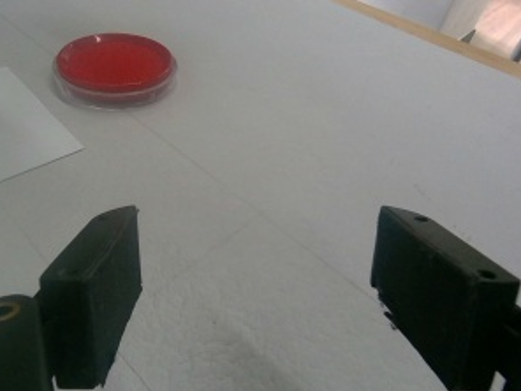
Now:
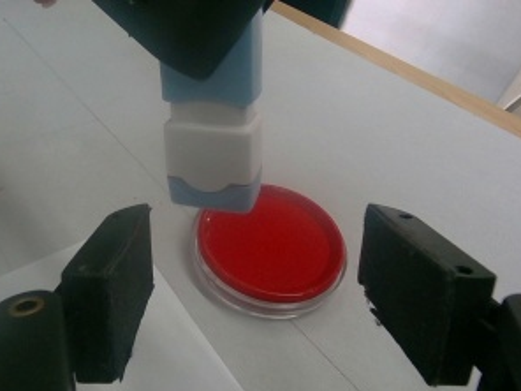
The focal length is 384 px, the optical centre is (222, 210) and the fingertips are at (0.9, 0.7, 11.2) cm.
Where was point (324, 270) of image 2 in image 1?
[159, 72]
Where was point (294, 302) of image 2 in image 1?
[136, 90]
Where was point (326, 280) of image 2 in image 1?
[160, 74]
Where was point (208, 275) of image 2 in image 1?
[65, 86]
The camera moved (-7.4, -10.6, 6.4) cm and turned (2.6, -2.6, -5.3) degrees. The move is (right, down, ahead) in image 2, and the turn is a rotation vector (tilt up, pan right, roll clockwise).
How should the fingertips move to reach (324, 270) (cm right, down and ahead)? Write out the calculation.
In image 1: (159, 72)
Lens distortion: small
Without the rotation = (159, 72) rotated by (-2.6, 2.6, 5.3) degrees = (189, 88)
Parallax in y = 88 - 270 = -182 px
Pixels from centre = 88 - 210 = -122 px
Depth = (focal length * move down - pixels from centre * move ahead) / parallax = (384 * (-10.6) - (-122) * 6.4) / (-182) = (-4070.4 - (-780.8)) / (-182) = -3289.6 / (-182) = 18.1 cm
Right of the camera = (x - centre x) * depth / focal length = (324 - 222) * 18.1 / 384 = 4.8 cm
Down from the camera = (y - centre y) * depth / focal length = (270 - 210) * 18.1 / 384 = 2.8 cm
Offset = (right, down, depth) - fingertips = (4.8, 2.8, 18.1) - (0.9, 0.7, 11.2) = (3.9, 2.1, 6.9) cm
Between the fingers? no
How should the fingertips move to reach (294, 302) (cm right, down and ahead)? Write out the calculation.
In image 1: (136, 90)
Lens distortion: small
Without the rotation = (136, 90) rotated by (-2.6, 2.6, 5.3) degrees = (165, 103)
Parallax in y = 103 - 302 = -199 px
Pixels from centre = 103 - 210 = -107 px
Depth = (focal length * move down - pixels from centre * move ahead) / parallax = (384 * (-10.6) - (-107) * 6.4) / (-199) = (-4070.4 - (-684.8)) / (-199) = -3385.6 / (-199) = 17.0 cm
Right of the camera = (x - centre x) * depth / focal length = (294 - 222) * 17.0 / 384 = 3.2 cm
Down from the camera = (y - centre y) * depth / focal length = (302 - 210) * 17.0 / 384 = 4.1 cm
Offset = (right, down, depth) - fingertips = (3.2, 4.1, 17.0) - (0.9, 0.7, 11.2) = (2.3, 3.4, 5.8) cm
Between the fingers? no
